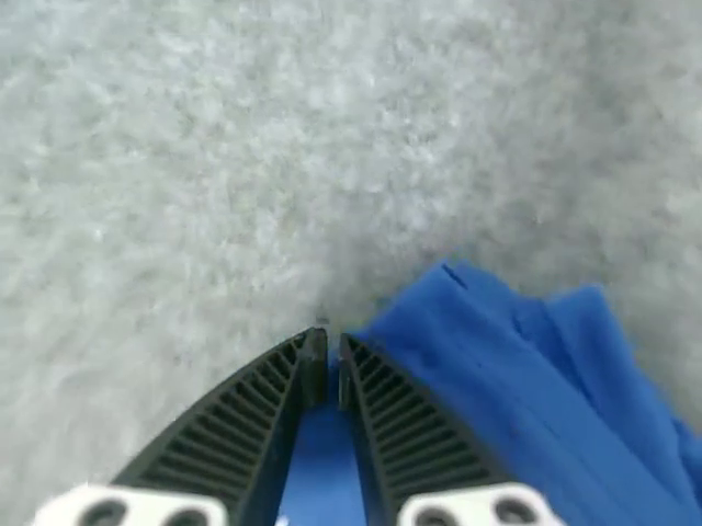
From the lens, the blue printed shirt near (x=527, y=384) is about 116 mm away.
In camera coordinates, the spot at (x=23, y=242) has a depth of 131 mm.
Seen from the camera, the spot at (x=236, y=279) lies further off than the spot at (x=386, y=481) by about 47 mm.
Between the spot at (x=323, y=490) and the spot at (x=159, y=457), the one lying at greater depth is the spot at (x=323, y=490).
